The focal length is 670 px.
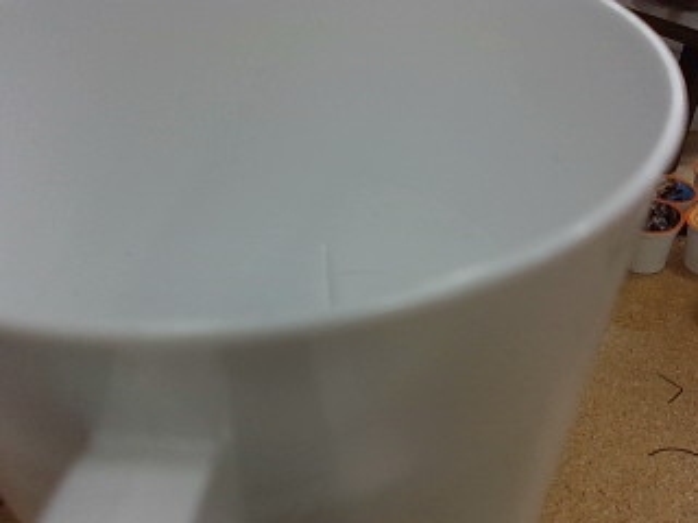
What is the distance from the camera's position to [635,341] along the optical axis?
466 mm

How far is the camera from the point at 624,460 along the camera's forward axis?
385mm

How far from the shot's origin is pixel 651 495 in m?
0.366

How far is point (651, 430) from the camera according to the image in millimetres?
402

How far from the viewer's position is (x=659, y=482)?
37.2 cm

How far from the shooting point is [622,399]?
1.387ft

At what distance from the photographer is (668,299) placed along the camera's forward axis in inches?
19.70

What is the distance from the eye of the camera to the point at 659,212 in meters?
0.524

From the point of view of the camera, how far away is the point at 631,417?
411mm
